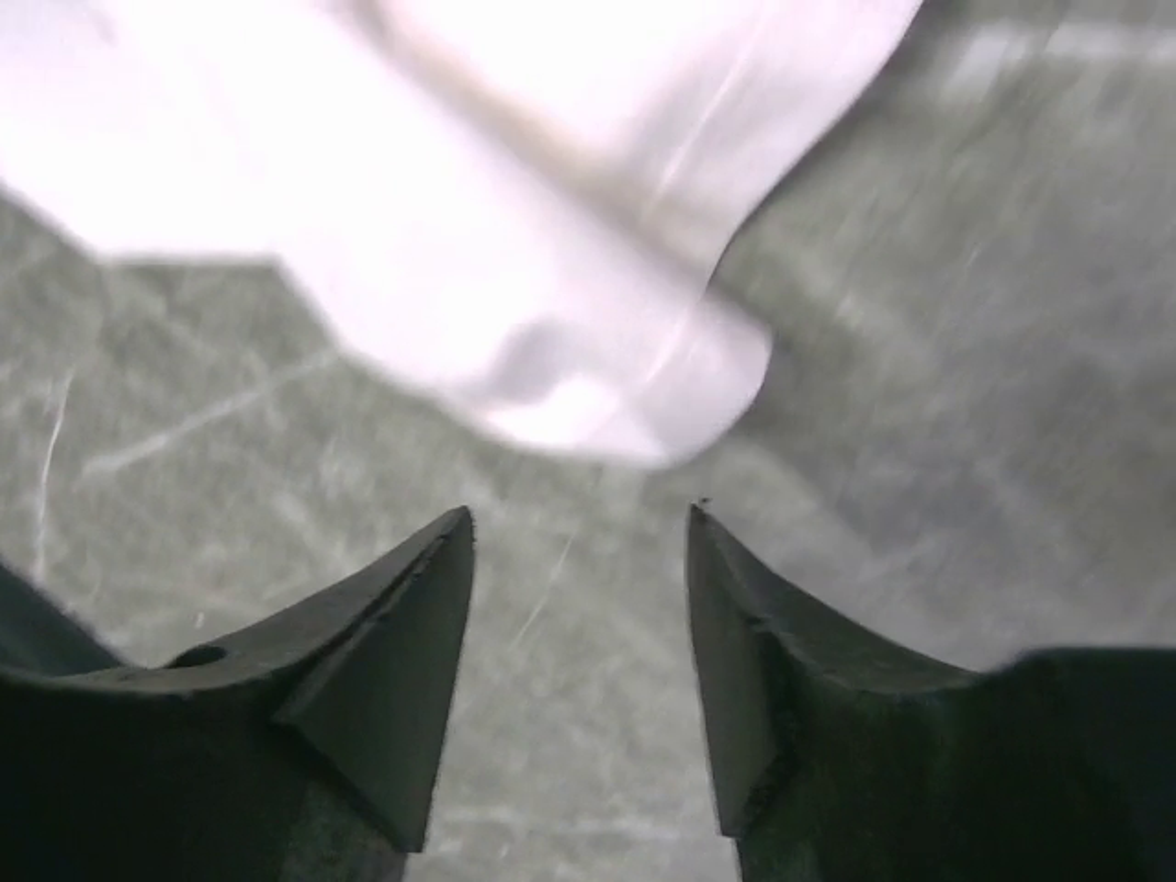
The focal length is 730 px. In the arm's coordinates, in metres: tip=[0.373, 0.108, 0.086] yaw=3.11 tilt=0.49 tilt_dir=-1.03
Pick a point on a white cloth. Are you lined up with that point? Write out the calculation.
White cloth: pixel (504, 188)
Going straight down, the gripper lands at: (642, 416)
Offset right in the picture: about -0.038 m
Offset up in the picture: about 0.058 m
Picture right, in the arm's axes = (cos(yaw), sin(yaw)) = (cos(3.11), sin(3.11)) = (-1.000, 0.032)
Picture up, in the arm's axes = (-sin(yaw), cos(yaw)) = (-0.032, -1.000)
Move = offset right * picture right + offset up * picture up = -0.038 * (-1.000, 0.032) + 0.058 * (-0.032, -1.000) = (0.036, -0.059) m
New position = tip + move = (0.373, 0.108) + (0.036, -0.059) = (0.409, 0.049) m
Distance to move = sqrt(0.036^2 + (-0.059)^2) = 0.069 m
Lined up (within 0.02 m)? 0.069 >= 0.02, so no
